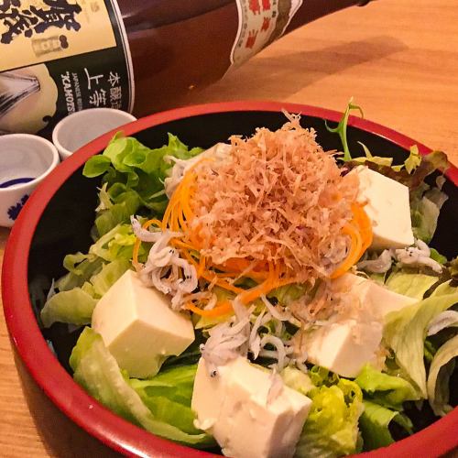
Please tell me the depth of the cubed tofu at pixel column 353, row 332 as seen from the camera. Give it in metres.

0.448m

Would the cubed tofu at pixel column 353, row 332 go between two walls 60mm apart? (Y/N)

Y

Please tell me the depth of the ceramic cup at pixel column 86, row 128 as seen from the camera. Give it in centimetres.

62.8cm

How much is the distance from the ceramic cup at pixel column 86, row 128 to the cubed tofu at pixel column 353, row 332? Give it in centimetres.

26.2cm

